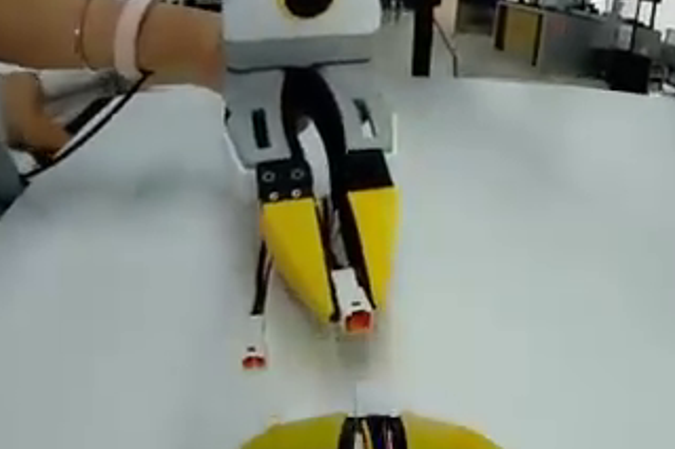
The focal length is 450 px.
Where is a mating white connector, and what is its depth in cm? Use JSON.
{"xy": [355, 308], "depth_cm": 16.0}
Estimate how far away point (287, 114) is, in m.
0.211
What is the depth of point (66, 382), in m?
0.157
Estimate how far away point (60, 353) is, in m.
0.170
